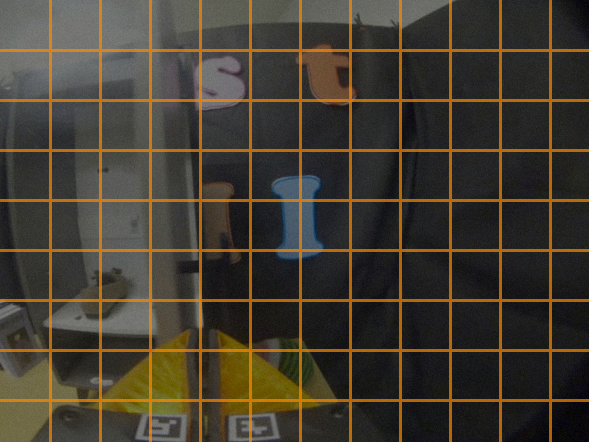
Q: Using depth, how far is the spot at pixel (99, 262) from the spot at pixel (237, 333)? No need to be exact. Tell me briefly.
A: approx 192 millimeters
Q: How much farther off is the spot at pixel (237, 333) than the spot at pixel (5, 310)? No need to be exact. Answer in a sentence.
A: The spot at pixel (237, 333) is farther by 153 millimeters.
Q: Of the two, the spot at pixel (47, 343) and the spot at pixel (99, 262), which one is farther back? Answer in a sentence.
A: The spot at pixel (99, 262) is the farther one.
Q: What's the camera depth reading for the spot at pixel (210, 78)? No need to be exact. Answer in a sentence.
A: It's about 252 millimeters away.
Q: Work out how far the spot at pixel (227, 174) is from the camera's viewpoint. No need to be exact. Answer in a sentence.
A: The camera is 275 millimeters from the spot at pixel (227, 174).
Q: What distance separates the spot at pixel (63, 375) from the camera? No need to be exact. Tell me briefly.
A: About 117 millimeters from the camera.
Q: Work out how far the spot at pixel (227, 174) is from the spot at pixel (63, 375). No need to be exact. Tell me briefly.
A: Roughly 237 millimeters.
